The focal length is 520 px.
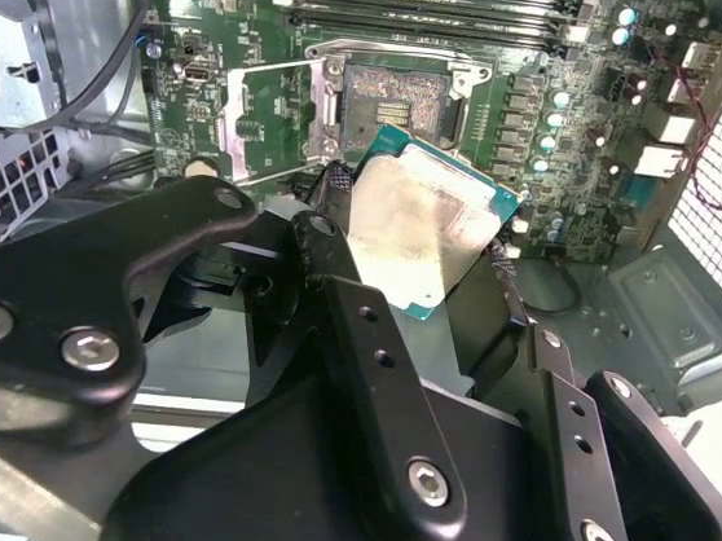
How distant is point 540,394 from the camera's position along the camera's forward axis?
9.5cm

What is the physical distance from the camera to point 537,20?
0.850ft

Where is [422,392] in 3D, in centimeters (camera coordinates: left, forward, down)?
(-0.9, 7.5, 1.8)

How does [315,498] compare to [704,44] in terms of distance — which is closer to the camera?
[315,498]

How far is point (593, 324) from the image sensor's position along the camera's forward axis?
0.300m

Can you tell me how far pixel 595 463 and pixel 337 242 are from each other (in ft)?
0.208

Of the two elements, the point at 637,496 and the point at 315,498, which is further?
the point at 637,496

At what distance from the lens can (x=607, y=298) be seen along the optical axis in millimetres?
296

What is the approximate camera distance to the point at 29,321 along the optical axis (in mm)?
60

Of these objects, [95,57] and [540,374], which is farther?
[95,57]

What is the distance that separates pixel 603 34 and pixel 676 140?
0.226 ft

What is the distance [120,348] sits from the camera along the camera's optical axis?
0.207ft

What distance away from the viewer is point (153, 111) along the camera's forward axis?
0.301 metres

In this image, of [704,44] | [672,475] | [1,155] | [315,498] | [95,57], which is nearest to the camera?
[315,498]

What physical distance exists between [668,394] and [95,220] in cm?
24.7

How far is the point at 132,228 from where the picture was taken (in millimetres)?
83

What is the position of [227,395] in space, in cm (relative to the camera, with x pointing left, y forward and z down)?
(5.8, 22.7, 5.5)

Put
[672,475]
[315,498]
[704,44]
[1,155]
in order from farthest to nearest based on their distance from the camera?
[1,155] > [704,44] > [672,475] > [315,498]

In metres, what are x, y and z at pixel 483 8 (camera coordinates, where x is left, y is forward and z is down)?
(-0.063, 0.259, -0.135)

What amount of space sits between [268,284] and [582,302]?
26.0 centimetres

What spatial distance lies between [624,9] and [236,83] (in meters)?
0.198

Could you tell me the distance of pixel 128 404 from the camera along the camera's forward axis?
6.3 centimetres

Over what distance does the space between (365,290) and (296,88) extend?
226 mm
